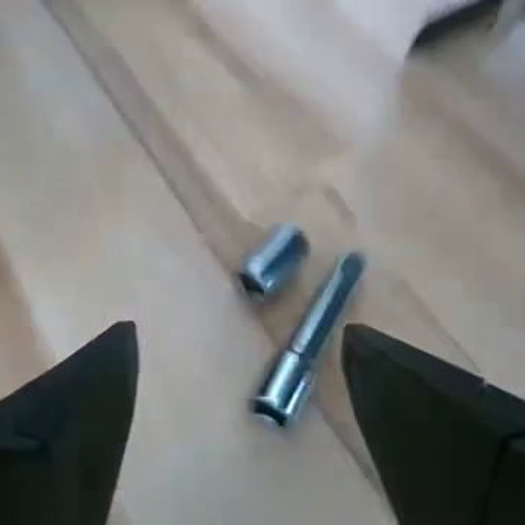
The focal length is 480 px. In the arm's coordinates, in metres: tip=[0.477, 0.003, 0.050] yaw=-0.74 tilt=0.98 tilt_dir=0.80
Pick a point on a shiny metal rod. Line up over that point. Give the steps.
Shiny metal rod: pixel (286, 388)
Where the gripper would land: (225, 416)
Gap right in the image ≈ 0.018 m
Gap up in the image ≈ 0.004 m
Image right, in the arm's axes = (cos(yaw), sin(yaw)) = (cos(-0.74), sin(-0.74)) = (0.738, -0.674)
Image up, in the arm's axes = (-sin(yaw), cos(yaw)) = (0.674, 0.738)
Move = gap right × image right + gap up × image up = 0.018 × (0.738, -0.674) + 0.004 × (0.674, 0.738) = (0.016, -0.009) m
Goal = tip + move = (0.477, 0.003) + (0.016, -0.009) = (0.493, -0.006) m
Length of the move = √(0.016² + (-0.009)²) = 0.018 m
Lined up to begin with (within 0.02 m)? 0.018 < 0.02, so yes
